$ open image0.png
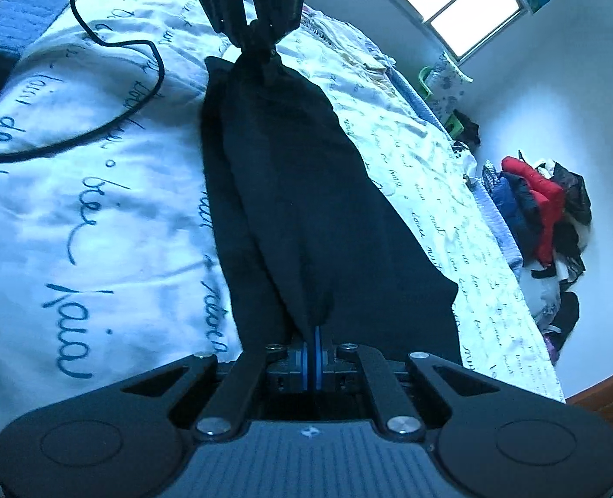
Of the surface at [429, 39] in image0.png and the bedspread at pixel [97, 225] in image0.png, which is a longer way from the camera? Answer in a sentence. The surface at [429, 39] in image0.png is further away.
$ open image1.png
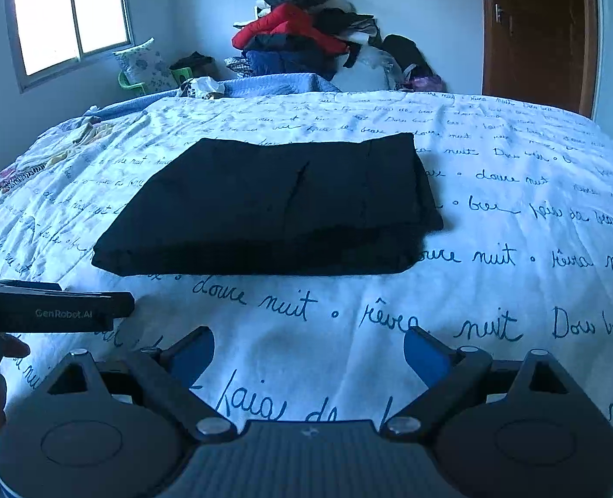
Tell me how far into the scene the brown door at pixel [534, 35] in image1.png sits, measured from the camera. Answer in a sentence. I'd estimate 1471mm.
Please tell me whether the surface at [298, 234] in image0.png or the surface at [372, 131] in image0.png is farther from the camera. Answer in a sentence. The surface at [372, 131] in image0.png, it's more distant.
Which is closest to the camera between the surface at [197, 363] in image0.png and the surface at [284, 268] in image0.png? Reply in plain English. The surface at [197, 363] in image0.png, by the look of it.
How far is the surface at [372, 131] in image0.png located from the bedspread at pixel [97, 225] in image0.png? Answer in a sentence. The distance is about 464mm.
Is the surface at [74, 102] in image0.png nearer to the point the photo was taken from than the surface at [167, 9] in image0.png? Yep
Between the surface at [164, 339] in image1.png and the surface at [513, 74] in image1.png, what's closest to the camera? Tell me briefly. Closer: the surface at [164, 339] in image1.png
